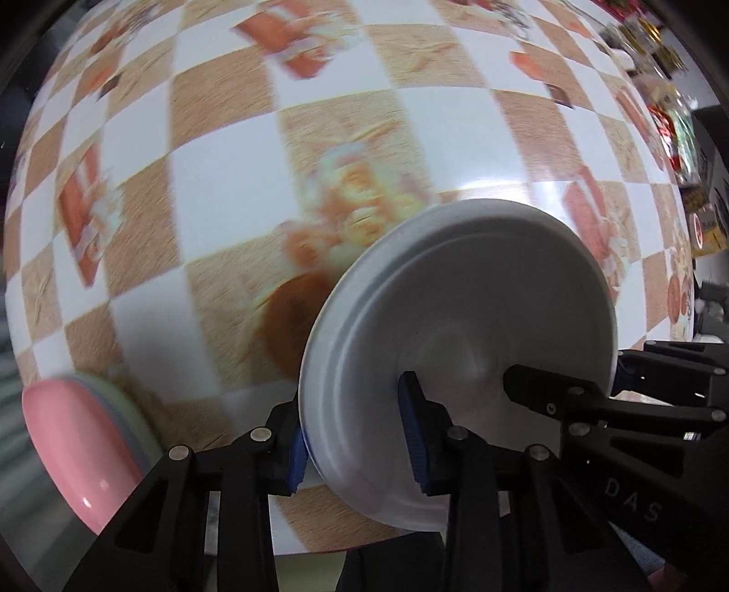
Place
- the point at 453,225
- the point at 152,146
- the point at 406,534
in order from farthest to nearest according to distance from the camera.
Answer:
the point at 406,534
the point at 152,146
the point at 453,225

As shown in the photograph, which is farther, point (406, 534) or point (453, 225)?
point (406, 534)

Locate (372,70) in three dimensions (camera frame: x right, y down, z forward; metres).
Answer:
(0.007, -0.124, 0.106)

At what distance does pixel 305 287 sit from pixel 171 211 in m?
0.077

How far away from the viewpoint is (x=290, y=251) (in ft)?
0.371

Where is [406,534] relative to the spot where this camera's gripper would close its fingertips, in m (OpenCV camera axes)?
(0.030, 0.104, 0.001)

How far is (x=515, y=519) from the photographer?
0.055 m

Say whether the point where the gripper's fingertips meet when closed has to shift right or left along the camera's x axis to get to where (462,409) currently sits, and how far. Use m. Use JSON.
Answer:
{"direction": "right", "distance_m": 0.050}

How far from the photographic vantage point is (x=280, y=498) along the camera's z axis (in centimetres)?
12.3

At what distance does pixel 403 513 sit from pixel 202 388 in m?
0.105

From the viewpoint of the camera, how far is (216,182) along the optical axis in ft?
0.350

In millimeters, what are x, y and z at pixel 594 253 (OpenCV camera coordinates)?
(146, -35, 126)

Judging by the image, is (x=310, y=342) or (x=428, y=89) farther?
(x=428, y=89)

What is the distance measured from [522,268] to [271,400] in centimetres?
12.0

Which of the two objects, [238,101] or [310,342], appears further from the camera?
[238,101]

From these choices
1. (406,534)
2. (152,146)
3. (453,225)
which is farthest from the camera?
(406,534)

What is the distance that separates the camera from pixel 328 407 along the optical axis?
80mm

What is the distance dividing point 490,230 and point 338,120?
8.5 centimetres

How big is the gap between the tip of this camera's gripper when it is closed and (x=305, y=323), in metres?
0.039

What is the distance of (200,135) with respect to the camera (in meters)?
0.103

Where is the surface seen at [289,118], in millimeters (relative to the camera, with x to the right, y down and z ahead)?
(-33, -90, 106)

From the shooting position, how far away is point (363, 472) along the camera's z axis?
90 millimetres

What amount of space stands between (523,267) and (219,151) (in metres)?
0.142

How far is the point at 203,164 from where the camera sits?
0.344 feet

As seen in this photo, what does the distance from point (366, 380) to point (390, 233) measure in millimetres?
56

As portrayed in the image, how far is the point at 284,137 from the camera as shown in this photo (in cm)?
10.7

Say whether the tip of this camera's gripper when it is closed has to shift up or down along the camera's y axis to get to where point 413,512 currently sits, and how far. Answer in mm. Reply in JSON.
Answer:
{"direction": "down", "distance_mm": 46}
